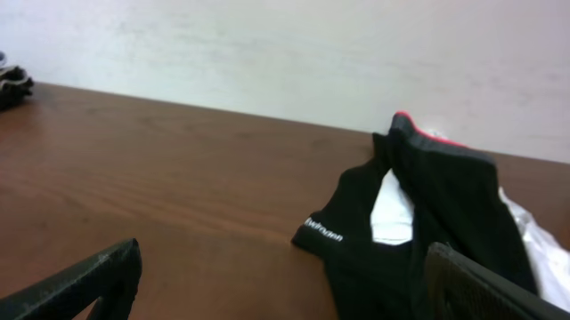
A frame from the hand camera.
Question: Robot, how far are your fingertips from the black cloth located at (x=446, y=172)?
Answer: 393 millimetres

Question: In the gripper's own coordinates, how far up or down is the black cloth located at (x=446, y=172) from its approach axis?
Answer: 117 millimetres down

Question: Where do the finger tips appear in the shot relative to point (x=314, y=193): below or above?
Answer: below

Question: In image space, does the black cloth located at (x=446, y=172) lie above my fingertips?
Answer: yes

